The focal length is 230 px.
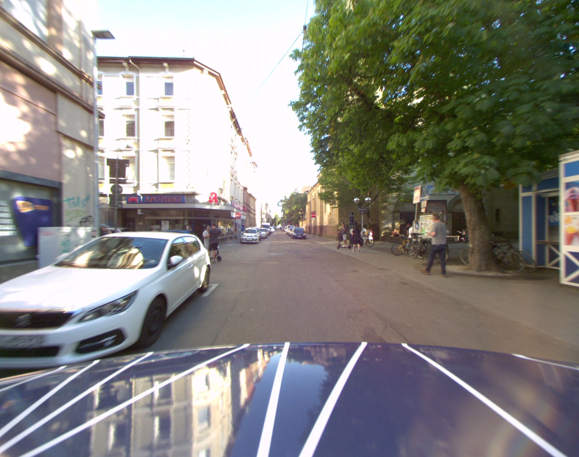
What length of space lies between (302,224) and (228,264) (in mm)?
55888

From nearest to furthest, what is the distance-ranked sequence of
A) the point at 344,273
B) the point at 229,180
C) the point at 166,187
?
the point at 344,273, the point at 166,187, the point at 229,180

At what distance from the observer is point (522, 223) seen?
25.0 ft

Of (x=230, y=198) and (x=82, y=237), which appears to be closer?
(x=82, y=237)

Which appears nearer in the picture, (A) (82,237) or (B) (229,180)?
(A) (82,237)

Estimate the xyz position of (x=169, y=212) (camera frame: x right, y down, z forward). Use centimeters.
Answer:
(-1072, -144, 2030)

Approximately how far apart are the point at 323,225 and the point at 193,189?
20.7 meters

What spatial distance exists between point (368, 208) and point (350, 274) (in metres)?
14.4

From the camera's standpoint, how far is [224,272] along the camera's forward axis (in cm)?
861

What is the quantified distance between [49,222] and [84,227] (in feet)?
3.18

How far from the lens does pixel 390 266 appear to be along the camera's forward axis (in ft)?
30.8

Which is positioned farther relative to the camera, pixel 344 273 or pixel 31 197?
pixel 344 273

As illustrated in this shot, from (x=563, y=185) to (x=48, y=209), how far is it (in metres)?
12.2

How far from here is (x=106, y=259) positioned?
14.2ft

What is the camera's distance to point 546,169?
240 inches

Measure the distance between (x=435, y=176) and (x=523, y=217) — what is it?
3601 millimetres

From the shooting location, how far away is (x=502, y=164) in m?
5.76

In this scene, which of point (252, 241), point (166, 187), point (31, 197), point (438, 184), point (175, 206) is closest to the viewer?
point (31, 197)

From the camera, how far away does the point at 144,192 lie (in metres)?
18.3

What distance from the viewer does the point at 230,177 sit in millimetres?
26958

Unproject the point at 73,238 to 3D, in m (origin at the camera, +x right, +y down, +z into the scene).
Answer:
(-5.44, 0.25, 5.71)

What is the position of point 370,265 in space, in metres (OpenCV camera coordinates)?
(3.45, 1.57, 9.66)

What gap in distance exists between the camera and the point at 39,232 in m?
5.41
